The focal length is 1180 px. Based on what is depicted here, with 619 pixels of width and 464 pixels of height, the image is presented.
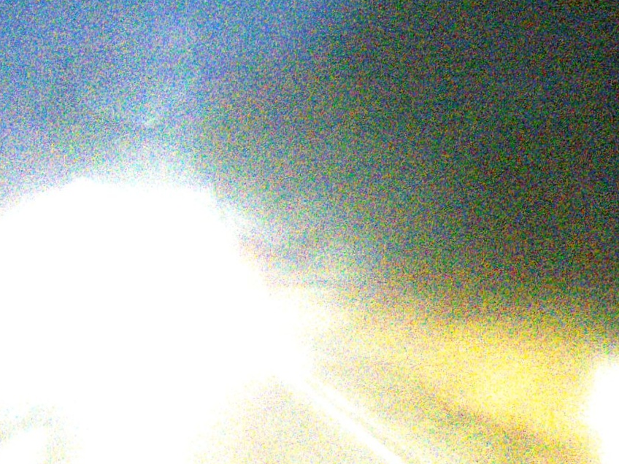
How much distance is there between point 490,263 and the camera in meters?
26.5

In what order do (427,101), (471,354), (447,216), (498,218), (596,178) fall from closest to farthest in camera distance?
(471,354) < (596,178) < (498,218) < (447,216) < (427,101)

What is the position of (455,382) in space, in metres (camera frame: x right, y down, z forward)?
(2.01, 1.98, 16.31)

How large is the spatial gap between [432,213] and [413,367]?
15.1m

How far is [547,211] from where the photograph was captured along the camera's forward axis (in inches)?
967

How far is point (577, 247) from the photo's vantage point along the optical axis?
72.0ft

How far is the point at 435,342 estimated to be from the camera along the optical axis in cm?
2015

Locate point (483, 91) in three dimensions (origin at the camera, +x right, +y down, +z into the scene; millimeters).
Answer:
(4049, -3128, 28151)

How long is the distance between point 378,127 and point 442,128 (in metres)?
6.55

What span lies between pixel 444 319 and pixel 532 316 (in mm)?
5145

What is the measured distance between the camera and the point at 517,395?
1390cm

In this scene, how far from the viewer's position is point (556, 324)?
16.3 metres

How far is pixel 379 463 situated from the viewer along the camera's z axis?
1049 cm

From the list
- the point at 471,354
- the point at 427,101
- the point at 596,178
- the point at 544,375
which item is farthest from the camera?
the point at 427,101

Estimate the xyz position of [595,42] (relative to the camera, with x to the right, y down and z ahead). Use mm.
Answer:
(4979, -3141, 21193)

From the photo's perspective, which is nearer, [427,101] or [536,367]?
[536,367]

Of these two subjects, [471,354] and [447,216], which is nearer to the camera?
[471,354]

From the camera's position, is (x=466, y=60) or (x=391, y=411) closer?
(x=391, y=411)

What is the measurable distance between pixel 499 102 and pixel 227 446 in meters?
17.3

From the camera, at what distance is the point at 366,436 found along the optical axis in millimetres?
12223

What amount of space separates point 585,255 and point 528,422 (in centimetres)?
874

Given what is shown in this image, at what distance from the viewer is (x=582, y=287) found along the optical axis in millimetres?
18104

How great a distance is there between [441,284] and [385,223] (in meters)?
13.8
